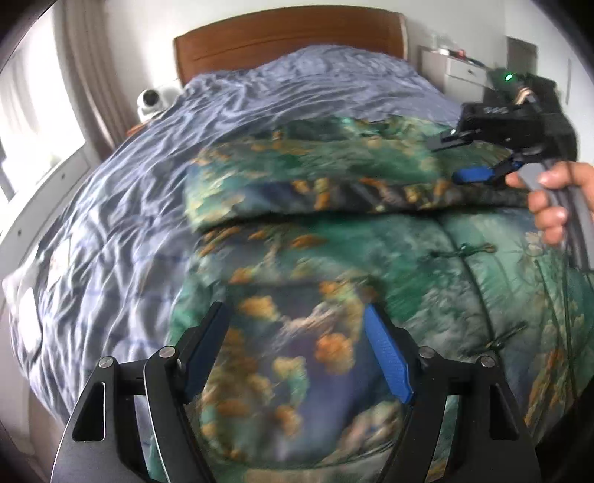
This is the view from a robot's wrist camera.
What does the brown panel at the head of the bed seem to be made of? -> Wood
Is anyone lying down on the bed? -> No, nobody is lying on the bed.
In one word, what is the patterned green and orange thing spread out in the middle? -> Jacket
How far off is the spot at pixel <101, 230> from whoever took this picture? -> 31.3 centimeters
Which has more distance from the camera: the jacket at <371, 268> or the spot at pixel <140, 85>? -> the spot at pixel <140, 85>
farther from camera: the bed at <111, 207> or the spot at <334, 185>? -> the bed
